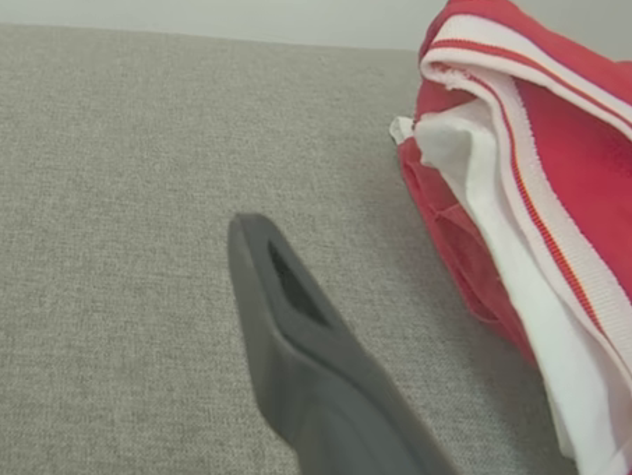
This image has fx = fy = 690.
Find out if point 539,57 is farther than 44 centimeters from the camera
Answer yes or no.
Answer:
No.
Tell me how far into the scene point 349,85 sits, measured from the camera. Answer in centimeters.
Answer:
About 38 centimeters.
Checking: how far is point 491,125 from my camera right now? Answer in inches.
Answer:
About 8 inches.
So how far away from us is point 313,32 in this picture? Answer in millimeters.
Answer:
About 585 millimeters.
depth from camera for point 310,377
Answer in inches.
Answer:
About 3 inches.
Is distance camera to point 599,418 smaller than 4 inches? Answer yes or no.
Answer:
No.
